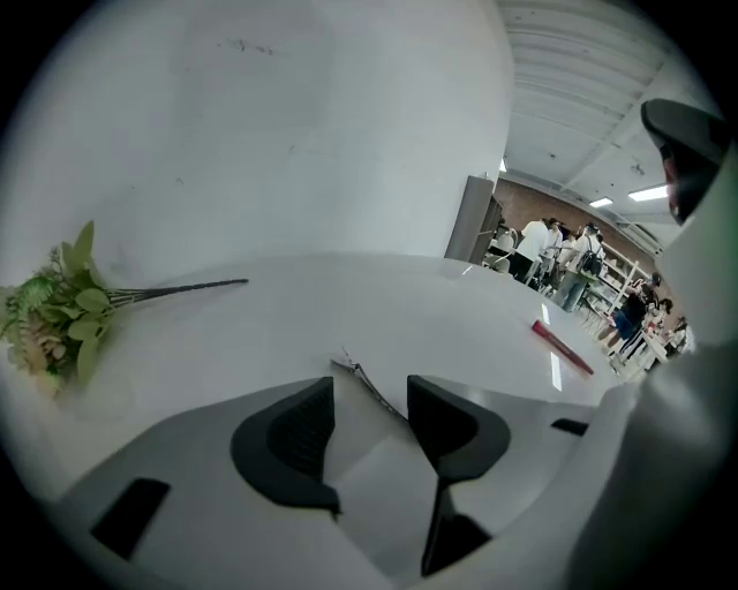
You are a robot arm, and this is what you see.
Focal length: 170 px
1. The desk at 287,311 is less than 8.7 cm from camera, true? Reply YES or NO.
NO
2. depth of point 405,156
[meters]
0.356 m
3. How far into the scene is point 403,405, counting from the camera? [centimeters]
10.5 cm
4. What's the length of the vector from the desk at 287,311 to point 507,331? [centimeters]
26.2 cm
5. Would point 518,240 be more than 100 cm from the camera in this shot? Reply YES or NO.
YES
